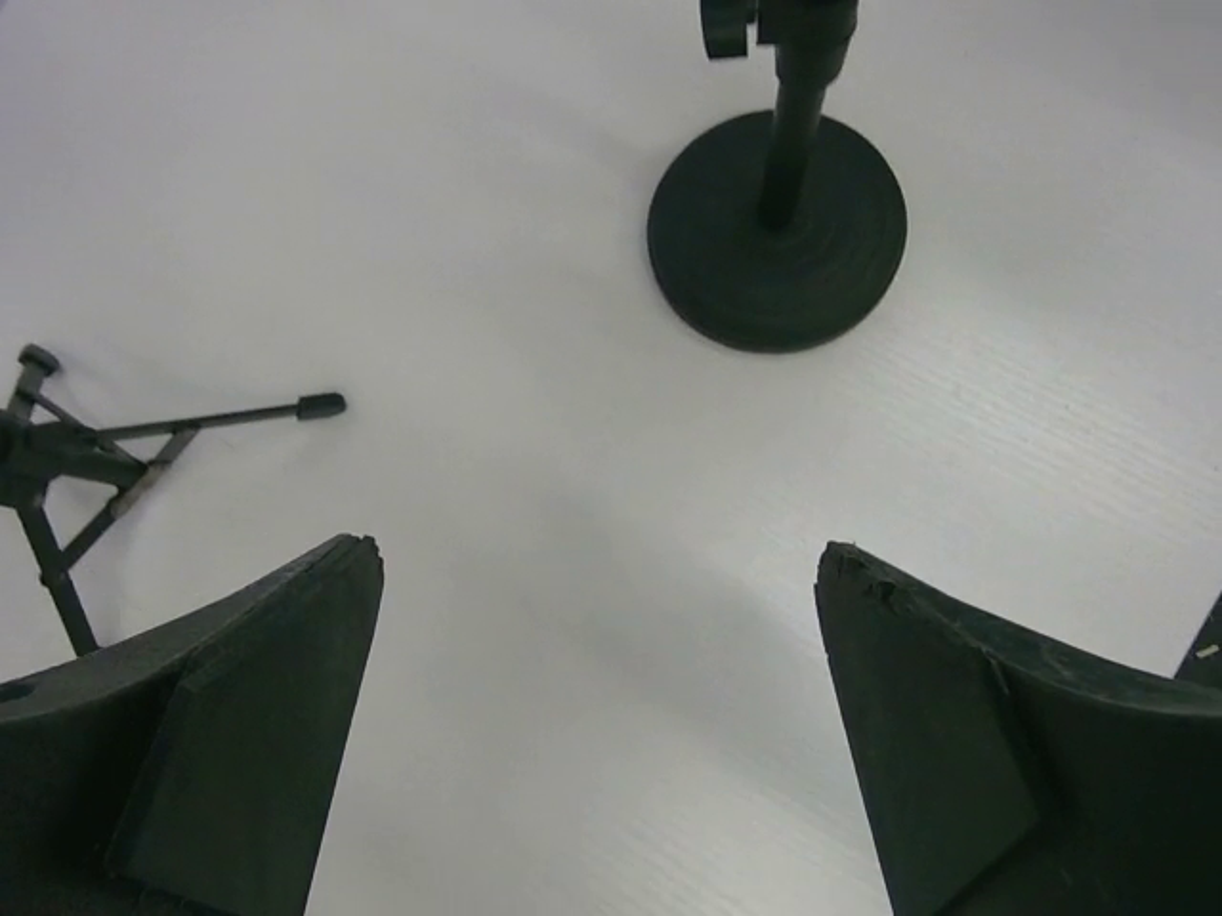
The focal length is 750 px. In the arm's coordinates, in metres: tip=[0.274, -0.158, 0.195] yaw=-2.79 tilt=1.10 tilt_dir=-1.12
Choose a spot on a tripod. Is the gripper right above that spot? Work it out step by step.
Tripod: at (41, 453)
Where the gripper would land: (673, 590)
Error right in the image ~ -0.239 m
Error up in the image ~ 0.050 m
Image right, in the arm's axes = (cos(yaw), sin(yaw)) = (cos(-2.79), sin(-2.79)) = (-0.939, -0.344)
Image up, in the arm's axes = (-sin(yaw), cos(yaw)) = (0.344, -0.939)
Move = error right * image right + error up * image up = -0.239 * (-0.939, -0.344) + 0.050 * (0.344, -0.939) = (0.242, 0.035) m
New position = tip + move = (0.274, -0.158) + (0.242, 0.035) = (0.516, -0.123) m
Length of the move = sqrt(0.242**2 + 0.035**2) = 0.245 m
Lined up (within 0.02 m)? 0.245 >= 0.02, so no
